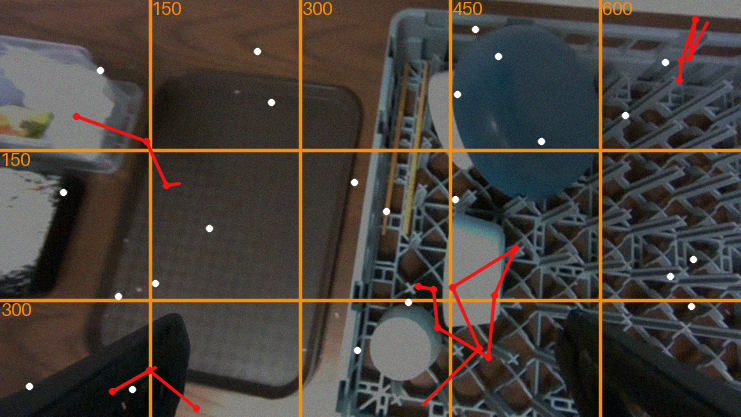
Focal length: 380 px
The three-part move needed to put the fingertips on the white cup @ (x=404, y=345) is 35 millimeters right, 200 millimeters down and 201 millimeters forward.
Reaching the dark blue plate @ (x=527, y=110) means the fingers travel 156 millimeters right, 4 millimeters up and 306 millimeters forward.
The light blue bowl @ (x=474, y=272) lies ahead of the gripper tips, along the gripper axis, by 223 millimeters.
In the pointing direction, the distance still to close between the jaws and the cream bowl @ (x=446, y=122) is 324 millimeters.
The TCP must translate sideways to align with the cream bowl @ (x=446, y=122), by 81 millimeters right.
